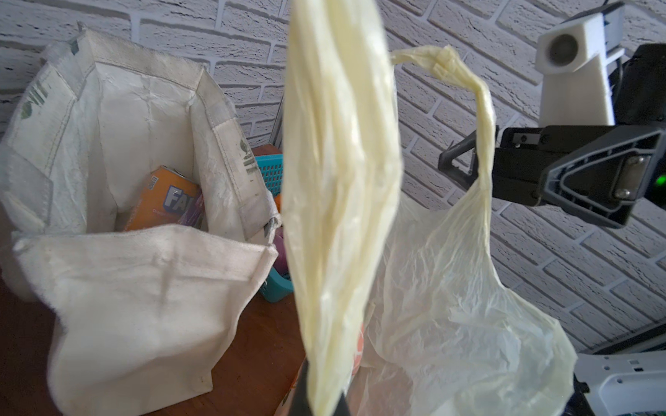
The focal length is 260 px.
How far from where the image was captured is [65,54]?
227 millimetres

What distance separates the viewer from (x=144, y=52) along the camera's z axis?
29.2cm

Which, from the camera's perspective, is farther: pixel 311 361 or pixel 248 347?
pixel 248 347

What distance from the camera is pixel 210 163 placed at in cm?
27.7

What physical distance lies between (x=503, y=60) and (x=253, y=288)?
64.0 centimetres

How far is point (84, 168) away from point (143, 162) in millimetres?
167

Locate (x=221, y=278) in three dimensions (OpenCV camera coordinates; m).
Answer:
(-0.082, 0.049, 0.181)

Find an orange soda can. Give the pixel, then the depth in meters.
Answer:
(165, 199), 0.346 meters

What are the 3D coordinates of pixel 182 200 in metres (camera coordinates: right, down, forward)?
(-0.215, -0.009, 0.357)

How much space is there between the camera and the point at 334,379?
0.236 ft

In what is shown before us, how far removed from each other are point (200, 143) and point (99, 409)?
0.27 metres

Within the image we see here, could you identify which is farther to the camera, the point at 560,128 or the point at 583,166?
the point at 560,128

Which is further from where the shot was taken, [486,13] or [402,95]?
[402,95]

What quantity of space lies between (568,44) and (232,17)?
506 mm

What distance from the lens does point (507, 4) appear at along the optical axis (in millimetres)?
525

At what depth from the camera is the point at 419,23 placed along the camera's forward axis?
593mm

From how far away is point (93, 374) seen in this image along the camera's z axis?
0.591 ft

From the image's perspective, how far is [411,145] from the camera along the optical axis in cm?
68.6
